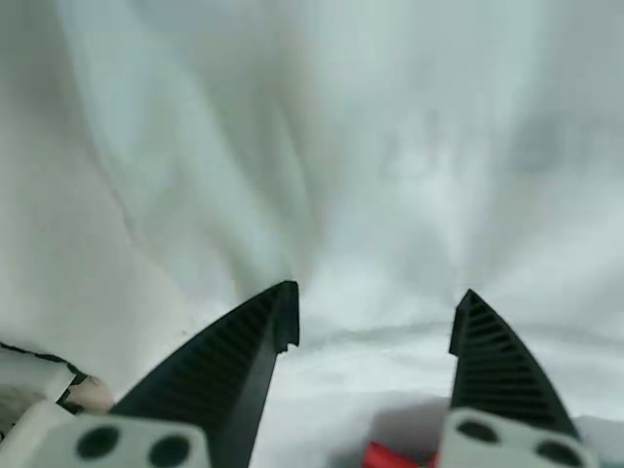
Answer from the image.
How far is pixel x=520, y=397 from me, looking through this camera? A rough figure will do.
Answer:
3 in.
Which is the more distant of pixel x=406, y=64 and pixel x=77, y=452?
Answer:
Pixel x=406, y=64.
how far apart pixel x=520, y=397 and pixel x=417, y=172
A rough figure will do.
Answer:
3 in.
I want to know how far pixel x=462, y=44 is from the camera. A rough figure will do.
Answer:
5 in.
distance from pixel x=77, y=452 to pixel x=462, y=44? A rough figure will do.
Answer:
5 in.
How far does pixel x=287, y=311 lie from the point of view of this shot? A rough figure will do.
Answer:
5 in.
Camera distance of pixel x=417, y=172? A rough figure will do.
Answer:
5 in.
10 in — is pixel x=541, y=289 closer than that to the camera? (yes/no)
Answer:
Yes.
